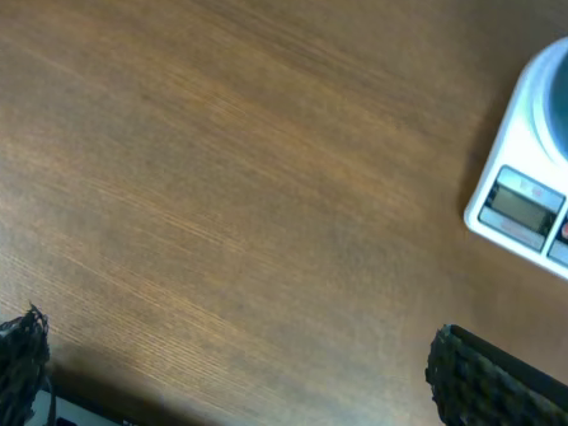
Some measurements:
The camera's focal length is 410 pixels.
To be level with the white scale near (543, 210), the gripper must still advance 25.0 centimeters.
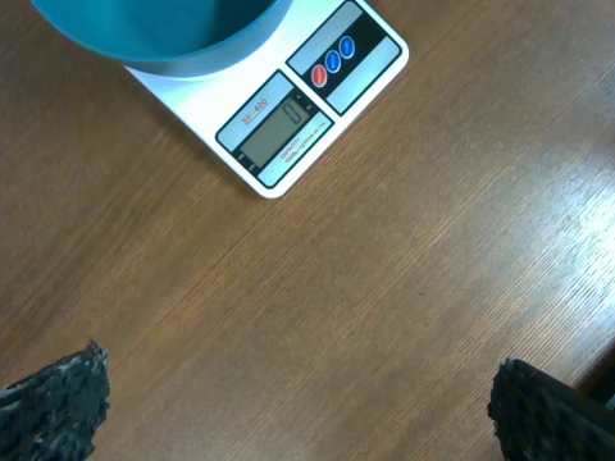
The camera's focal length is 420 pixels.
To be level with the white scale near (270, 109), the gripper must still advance 23.3 centimeters.
